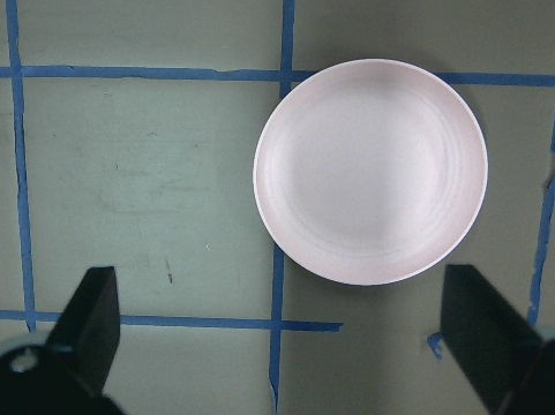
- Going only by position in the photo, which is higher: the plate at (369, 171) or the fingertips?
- The plate at (369, 171).
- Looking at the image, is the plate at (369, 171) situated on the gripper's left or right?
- Right.
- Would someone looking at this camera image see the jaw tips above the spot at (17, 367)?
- Yes.
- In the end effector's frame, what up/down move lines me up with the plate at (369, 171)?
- Down: 49 millimeters.
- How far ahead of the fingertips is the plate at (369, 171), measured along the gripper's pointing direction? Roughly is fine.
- 323 millimeters.
